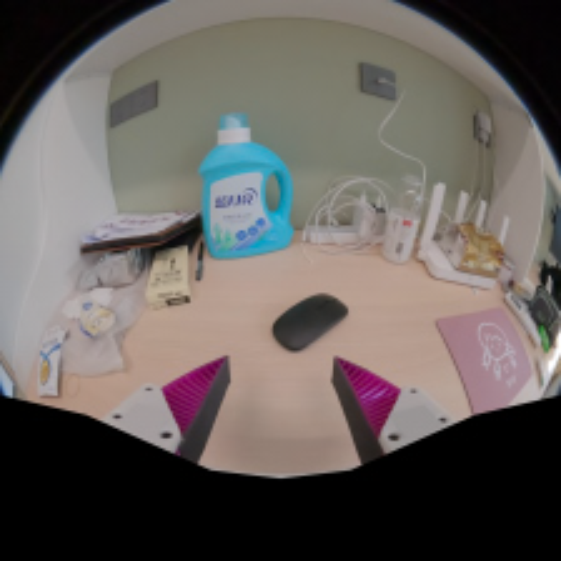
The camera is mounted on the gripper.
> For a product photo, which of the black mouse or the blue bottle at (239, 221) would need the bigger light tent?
The blue bottle.
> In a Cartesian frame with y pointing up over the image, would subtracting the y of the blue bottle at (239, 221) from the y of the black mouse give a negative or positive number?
Negative.
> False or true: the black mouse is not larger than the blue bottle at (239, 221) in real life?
True.
